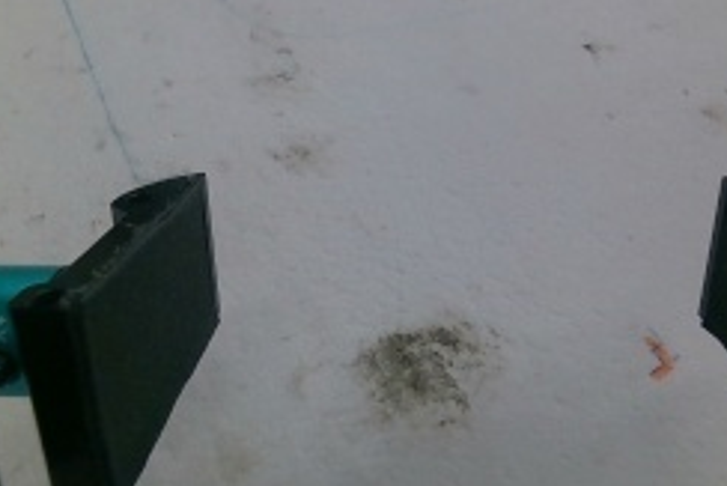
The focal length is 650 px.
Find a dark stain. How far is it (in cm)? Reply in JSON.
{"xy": [421, 365], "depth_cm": 14.1}
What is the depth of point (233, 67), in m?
0.215
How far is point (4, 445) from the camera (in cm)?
10.3
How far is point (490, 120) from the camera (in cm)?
20.8
